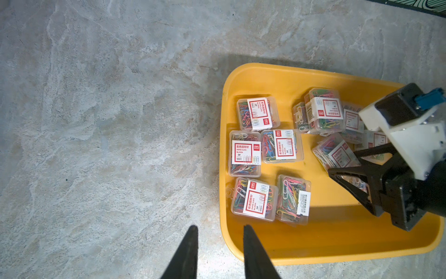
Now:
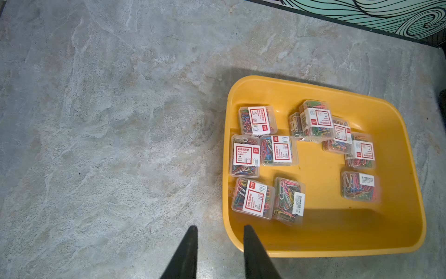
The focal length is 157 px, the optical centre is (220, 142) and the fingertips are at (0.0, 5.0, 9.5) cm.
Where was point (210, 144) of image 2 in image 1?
[206, 141]
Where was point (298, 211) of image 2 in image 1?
[303, 211]
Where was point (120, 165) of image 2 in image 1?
[109, 168]
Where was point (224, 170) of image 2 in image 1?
[221, 170]
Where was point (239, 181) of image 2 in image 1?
[238, 181]
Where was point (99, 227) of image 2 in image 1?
[91, 235]
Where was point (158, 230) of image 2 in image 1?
[154, 235]
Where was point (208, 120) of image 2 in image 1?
[203, 115]
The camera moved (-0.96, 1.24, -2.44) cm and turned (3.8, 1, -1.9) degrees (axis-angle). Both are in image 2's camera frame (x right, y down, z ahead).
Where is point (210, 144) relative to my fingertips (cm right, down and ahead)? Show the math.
Same point in image 1: (206, 141)
Lens distortion: small
With the camera's turn undone = (206, 141) rotated by (-3.8, -1, 1.9) degrees = (203, 151)
Disparity in x = 203 - 210 = -7 px, too small to triangulate
Depth by eye ≈ 29.0 cm
Right of the camera = (x - centre x) · depth / focal length = (210 - 220) · 29.0 / 157 = -1.8 cm
Down from the camera = (y - centre y) · depth / focal length = (144 - 142) · 29.0 / 157 = 0.4 cm
From the fingertips = (right, down, depth) - fingertips = (-1.8, 0.4, 29.0) - (0.0, 5.0, 9.5) = (-1.8, -4.6, 19.5) cm
Between the fingers? no
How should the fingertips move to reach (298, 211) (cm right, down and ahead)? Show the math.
Same point in image 1: (303, 211)
Lens distortion: small
With the camera's turn undone = (303, 211) rotated by (-3.8, -1, 1.9) degrees = (300, 226)
Disparity in y = 226 - 211 = 15 px
Pixels from centre = 226 - 142 = 84 px
Depth = (focal length · move down - pixels from centre · move ahead) / disparity = (157 · 1.24 - 84 · (-2.44)) / 15 = (194.68 - (-204.96)) / 15 = 399.64 / 15 = 26.6 cm
Right of the camera ≈ 13.3 cm
Down from the camera ≈ 11.1 cm
From the fingertips = (right, down, depth) - fingertips = (13.3, 11.1, 26.6) - (0.0, 5.0, 9.5) = (13.3, 6.1, 17.1) cm
Between the fingers? no
